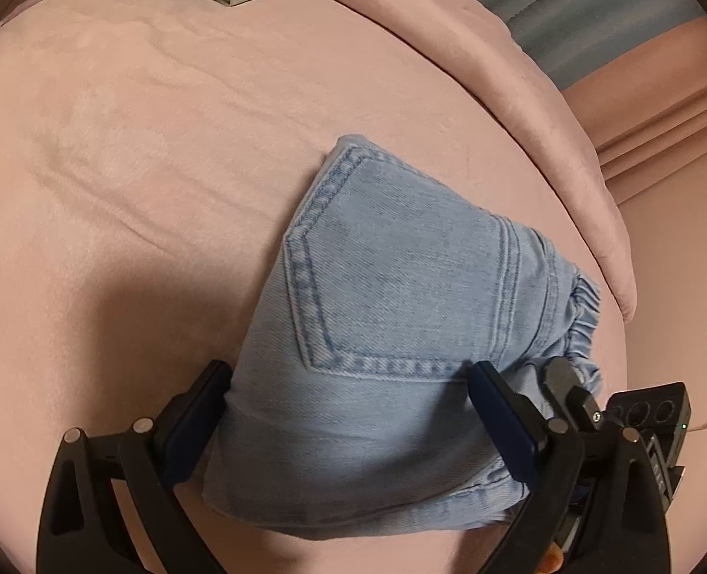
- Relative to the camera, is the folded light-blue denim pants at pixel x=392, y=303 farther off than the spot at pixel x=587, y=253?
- No.
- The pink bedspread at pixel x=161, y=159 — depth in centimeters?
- About 11.1 cm.
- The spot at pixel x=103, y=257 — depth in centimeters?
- About 8.7 cm.
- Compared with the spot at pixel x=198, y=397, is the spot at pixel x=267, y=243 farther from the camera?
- Yes.
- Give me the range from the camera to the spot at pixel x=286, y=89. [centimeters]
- About 16.8 cm.
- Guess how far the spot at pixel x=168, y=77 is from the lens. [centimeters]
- About 12.1 cm.
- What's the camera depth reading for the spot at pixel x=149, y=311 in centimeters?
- About 9.3 cm.
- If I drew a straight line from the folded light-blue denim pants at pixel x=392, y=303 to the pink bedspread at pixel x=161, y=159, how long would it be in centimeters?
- About 12.9 cm.
